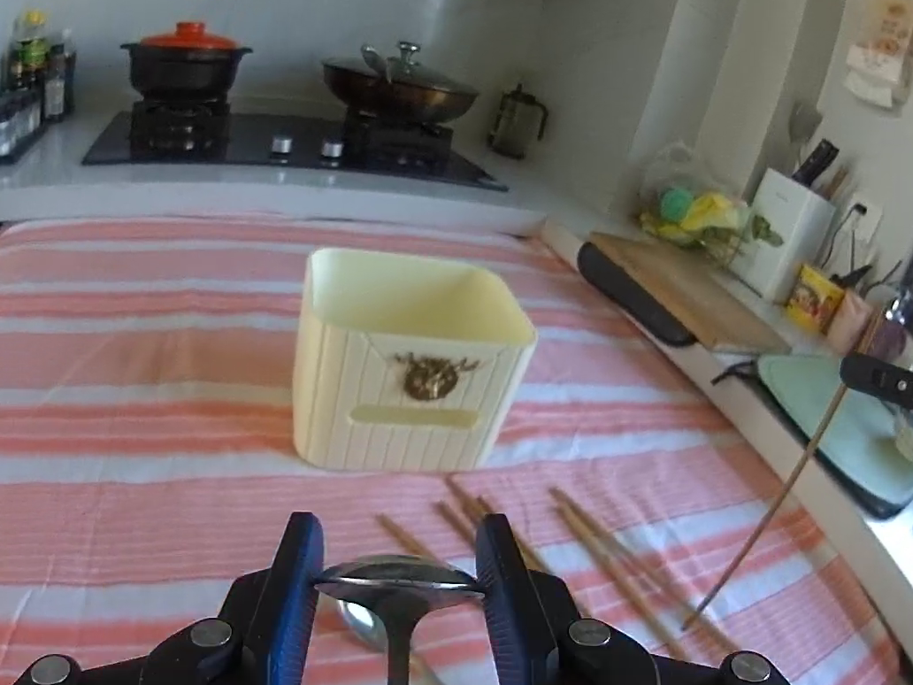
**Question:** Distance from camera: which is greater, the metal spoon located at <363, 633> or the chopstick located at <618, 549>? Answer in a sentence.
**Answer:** The chopstick lies farther out.

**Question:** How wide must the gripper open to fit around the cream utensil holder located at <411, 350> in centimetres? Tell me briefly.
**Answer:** 15.9cm, roughly.

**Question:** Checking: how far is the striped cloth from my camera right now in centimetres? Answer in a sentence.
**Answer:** The depth is 35.4cm.

